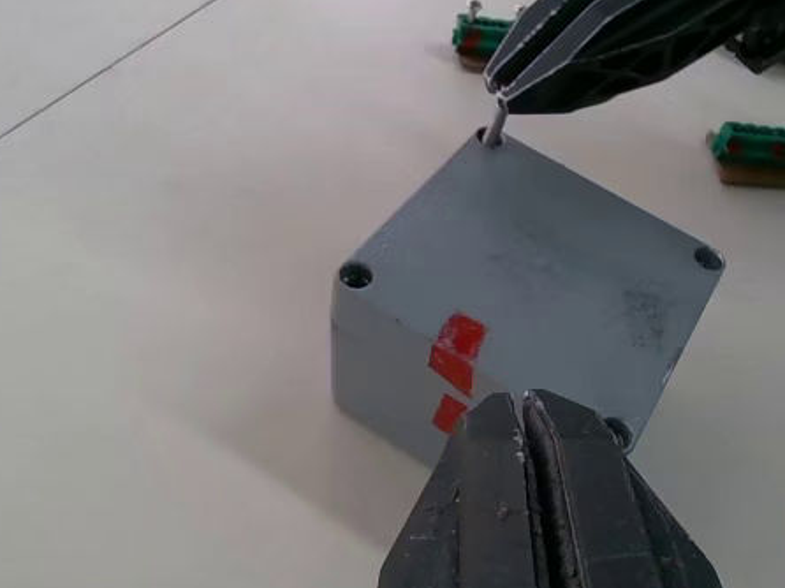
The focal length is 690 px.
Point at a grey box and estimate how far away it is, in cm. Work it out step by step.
Position in the image: (586, 291)
Edge pixels: (365, 243), (655, 402)
Apparent span = √((655 − 365)² + (402 − 243)²) = 331 px
Physical span ≈ 7.7 cm
Depth = focal length × physical span ÷ apparent span = 690 × 7.7 ÷ 331 = 16.1 cm
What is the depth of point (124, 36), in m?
0.278
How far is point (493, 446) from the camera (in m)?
0.076
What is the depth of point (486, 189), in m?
0.181
